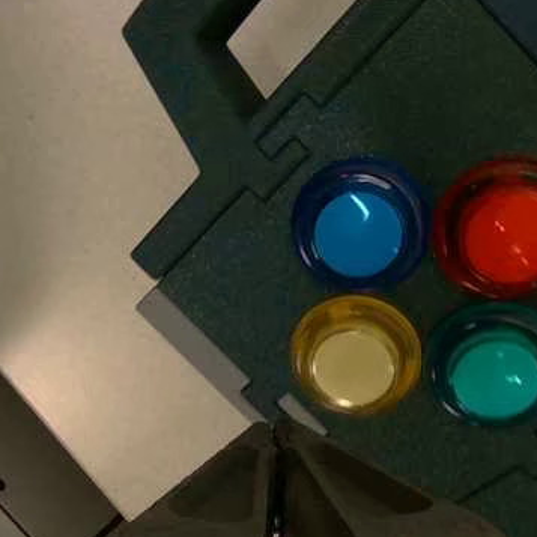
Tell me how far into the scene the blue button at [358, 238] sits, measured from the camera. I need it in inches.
Estimated at 5.9 in.

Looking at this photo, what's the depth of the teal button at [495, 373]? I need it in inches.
Roughly 6.0 in.

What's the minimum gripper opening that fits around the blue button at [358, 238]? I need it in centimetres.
I'd put it at 2.0 cm.

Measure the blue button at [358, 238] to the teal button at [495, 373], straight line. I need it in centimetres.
About 4.6 cm, straight-line.

